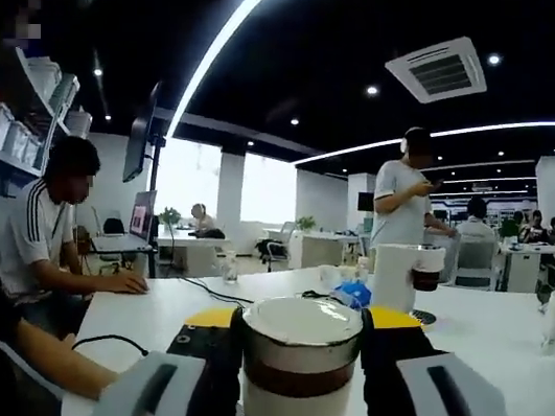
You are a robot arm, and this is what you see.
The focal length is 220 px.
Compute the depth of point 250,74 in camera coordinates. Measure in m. Approximately 2.67 metres.
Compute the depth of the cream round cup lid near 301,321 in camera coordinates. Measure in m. Approximately 0.09 metres.
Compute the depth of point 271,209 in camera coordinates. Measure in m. Approximately 5.42 metres.
